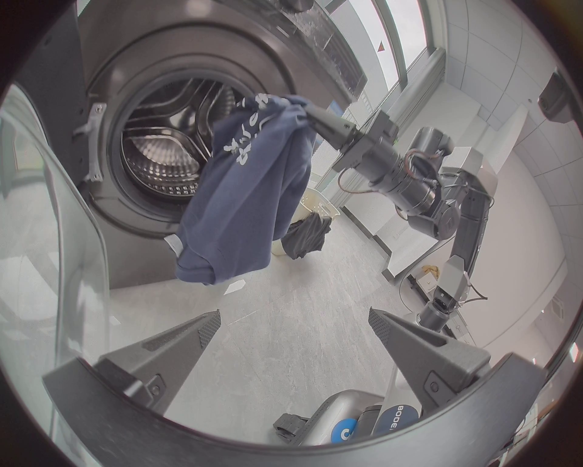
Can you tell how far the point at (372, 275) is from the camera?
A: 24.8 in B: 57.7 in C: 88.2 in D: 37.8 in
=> B: 57.7 in
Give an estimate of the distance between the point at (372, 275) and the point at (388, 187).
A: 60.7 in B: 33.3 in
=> A: 60.7 in
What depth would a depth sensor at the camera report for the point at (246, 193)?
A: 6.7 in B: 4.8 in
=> A: 6.7 in
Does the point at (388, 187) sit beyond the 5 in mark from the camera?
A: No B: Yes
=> B: Yes
